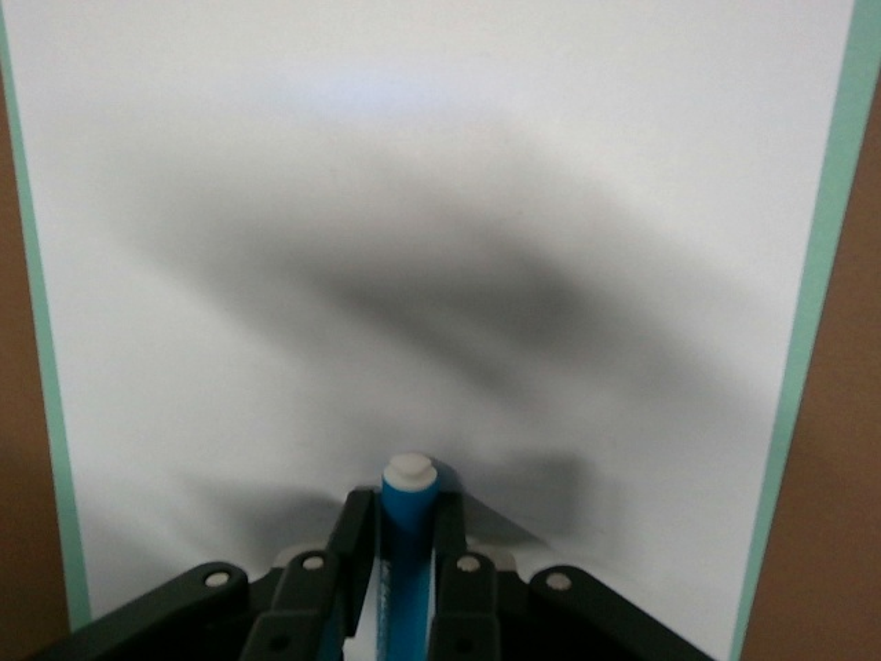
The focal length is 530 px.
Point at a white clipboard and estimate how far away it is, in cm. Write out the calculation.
Pixel: (441, 208)
Edge pixels: (51, 330), (789, 330)
Apparent size = 789 - 51 = 738 px
Real size: about 21.2 cm
Depth = focal length * real size / apparent size = 530 * 21.2 / 738 = 15.2 cm
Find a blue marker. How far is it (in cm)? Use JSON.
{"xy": [405, 551], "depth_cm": 14.7}
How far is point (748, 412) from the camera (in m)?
0.149
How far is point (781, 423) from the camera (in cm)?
14.9
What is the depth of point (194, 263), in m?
0.150
